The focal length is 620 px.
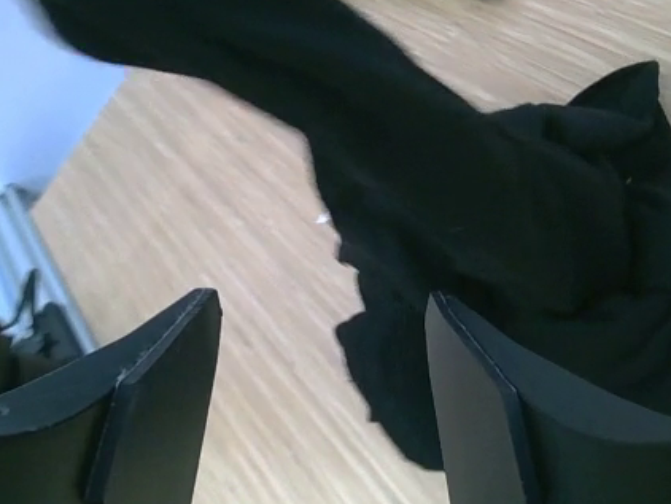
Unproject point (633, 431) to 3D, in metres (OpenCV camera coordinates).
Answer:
(0.032, 0.019, 0.067)

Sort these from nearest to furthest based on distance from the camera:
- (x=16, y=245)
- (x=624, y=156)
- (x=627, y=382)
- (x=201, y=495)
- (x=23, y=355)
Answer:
1. (x=627, y=382)
2. (x=624, y=156)
3. (x=201, y=495)
4. (x=23, y=355)
5. (x=16, y=245)

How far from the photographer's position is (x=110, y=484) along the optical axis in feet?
0.259

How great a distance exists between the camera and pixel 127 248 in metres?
0.565

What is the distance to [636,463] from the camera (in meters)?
0.049

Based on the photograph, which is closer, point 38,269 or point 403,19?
point 403,19

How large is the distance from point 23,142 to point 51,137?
3.2 cm

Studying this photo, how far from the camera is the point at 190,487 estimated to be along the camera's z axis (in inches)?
4.81

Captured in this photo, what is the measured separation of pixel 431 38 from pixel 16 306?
0.476 metres

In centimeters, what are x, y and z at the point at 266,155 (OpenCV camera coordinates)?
(-5.6, -7.9, 50.3)

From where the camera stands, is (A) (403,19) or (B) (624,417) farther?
(A) (403,19)

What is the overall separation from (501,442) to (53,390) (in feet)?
0.202

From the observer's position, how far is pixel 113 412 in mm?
81

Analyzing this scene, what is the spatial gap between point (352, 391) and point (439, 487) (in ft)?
0.259

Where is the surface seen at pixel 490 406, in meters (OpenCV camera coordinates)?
(0.022, 0.022, 0.091)

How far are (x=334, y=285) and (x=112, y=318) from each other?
234mm

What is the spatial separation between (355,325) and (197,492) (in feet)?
0.556

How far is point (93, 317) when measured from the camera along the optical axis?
0.563 m

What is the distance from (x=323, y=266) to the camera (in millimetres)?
436

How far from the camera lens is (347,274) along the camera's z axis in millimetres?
423

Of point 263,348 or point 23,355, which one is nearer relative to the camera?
point 263,348

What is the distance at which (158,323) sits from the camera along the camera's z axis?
117mm

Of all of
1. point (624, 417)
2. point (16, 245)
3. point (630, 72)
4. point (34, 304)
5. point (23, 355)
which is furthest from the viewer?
point (16, 245)
